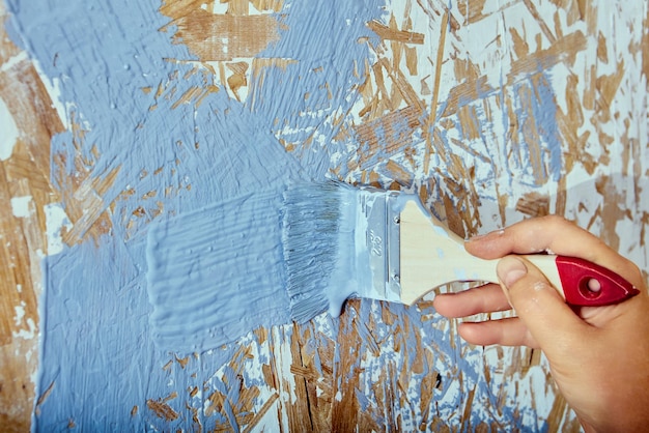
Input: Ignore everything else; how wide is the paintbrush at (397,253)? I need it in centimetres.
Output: 6.1
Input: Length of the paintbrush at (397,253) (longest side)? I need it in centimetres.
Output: 20.6
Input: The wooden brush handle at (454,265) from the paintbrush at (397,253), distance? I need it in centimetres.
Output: 3.4
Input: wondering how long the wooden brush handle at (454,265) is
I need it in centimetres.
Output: 13.1
